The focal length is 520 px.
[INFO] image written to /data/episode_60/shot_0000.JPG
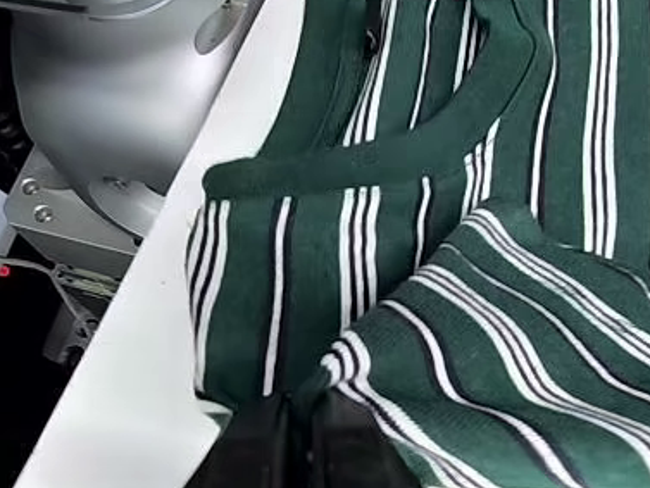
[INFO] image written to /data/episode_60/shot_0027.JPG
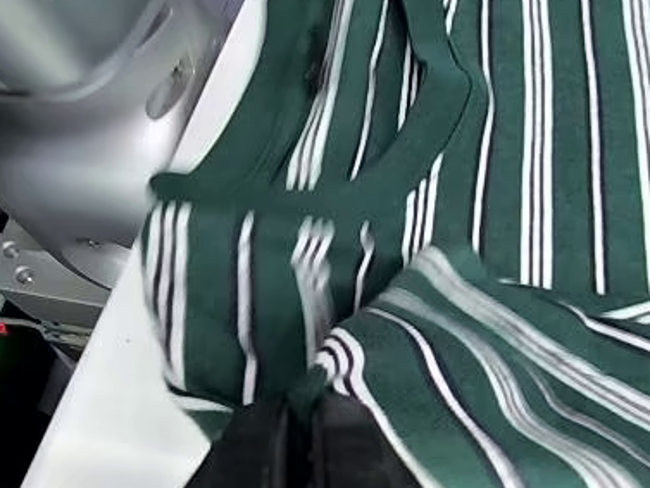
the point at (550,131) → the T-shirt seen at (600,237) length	4.4 cm
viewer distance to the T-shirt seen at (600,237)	16.1 cm
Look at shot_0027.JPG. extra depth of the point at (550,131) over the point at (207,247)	4.5 cm
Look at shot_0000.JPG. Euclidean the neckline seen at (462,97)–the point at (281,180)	6.4 cm
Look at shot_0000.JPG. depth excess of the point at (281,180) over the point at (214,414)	2.2 cm
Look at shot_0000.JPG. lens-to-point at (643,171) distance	17.1 cm
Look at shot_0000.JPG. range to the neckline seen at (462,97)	17.6 cm
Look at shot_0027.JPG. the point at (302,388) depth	9.9 cm
